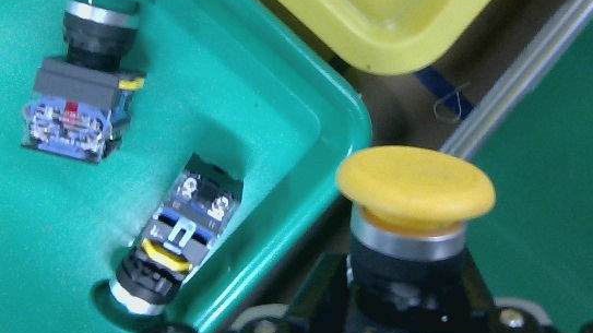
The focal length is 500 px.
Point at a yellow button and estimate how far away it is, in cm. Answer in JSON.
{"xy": [416, 188], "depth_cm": 12.8}
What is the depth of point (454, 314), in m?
0.120
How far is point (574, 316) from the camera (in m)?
0.215
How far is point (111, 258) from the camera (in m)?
0.249
